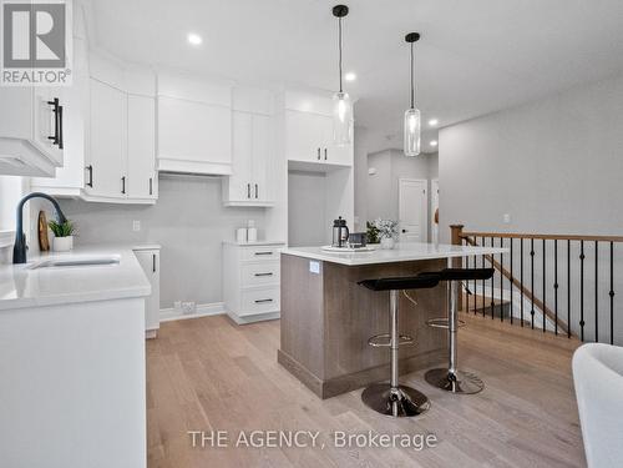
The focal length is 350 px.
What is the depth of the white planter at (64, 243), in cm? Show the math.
Edges: (52, 243), (73, 243)
Actual size: about 17.0 cm
Size in the image = 73 - 52 = 21 px
Distance = focal length * actual size / size in the image = 350 * 17.0 / 21 = 283.3 cm
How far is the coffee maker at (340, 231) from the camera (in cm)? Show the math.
Edges: (341, 216), (340, 247)
Actual size: about 22.8 cm
Size in the image = sqrt((341 - 340)^2 + (247 - 216)^2) = 31 px
Distance = focal length * actual size / size in the image = 350 * 22.8 / 31 = 257.4 cm
